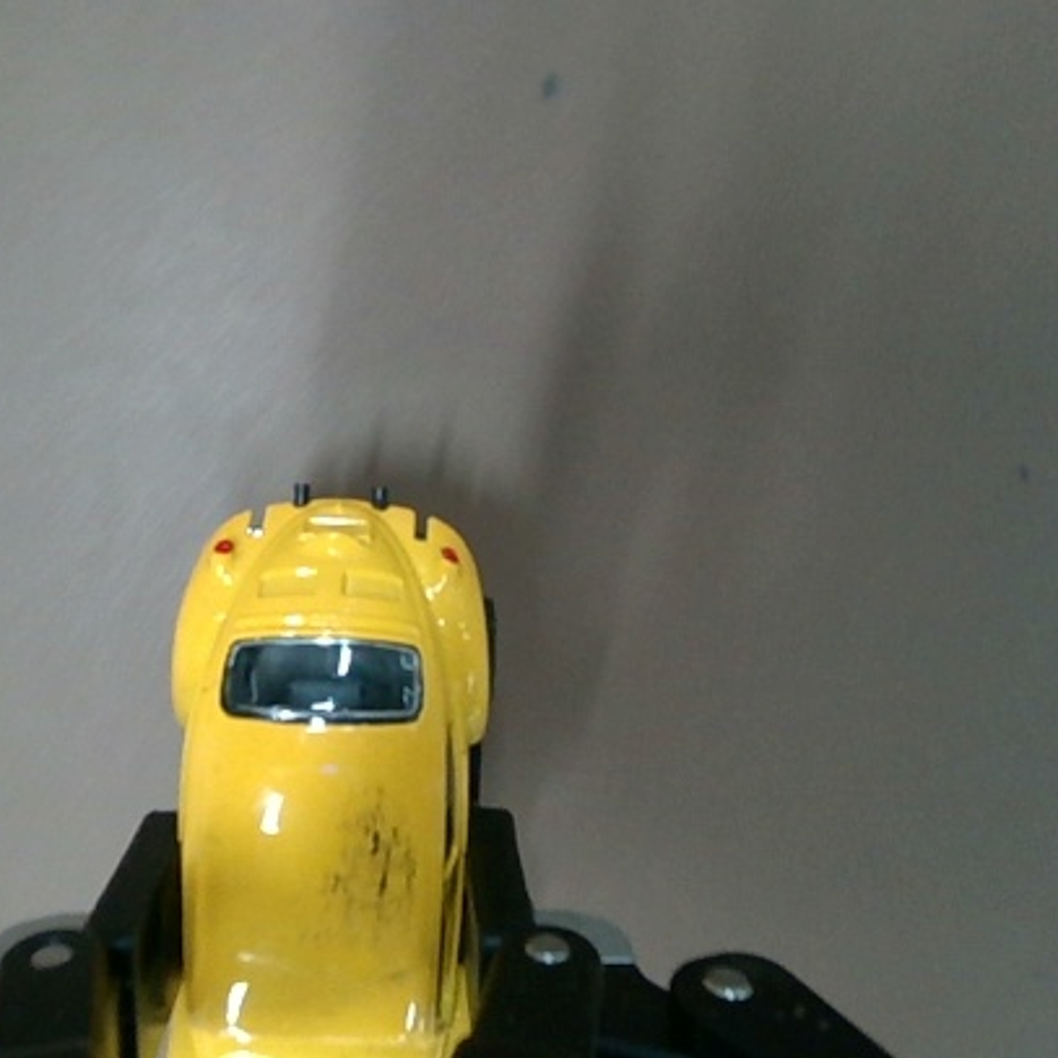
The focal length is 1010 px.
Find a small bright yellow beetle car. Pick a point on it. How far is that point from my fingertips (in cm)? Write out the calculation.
Where the fingertips would meet: at (324, 865), depth ≈ 16.4 cm
Small bright yellow beetle car: at (331, 653), depth ≈ 13.3 cm
Ahead = object depth − fingertip depth = 13.3 − 16.4 = -3.1 cm
Right of the fingertips ≈ 0.3 cm
Down from the fingertips ≈ -4.0 cm
Straight-line distance = √(ahead² + right² + down²) = √((-3.1)² + 0.3² + (-4.0)²) = 5.1 cm
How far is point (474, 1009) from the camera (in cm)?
12.4
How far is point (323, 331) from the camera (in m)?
0.177
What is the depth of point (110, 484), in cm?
18.4
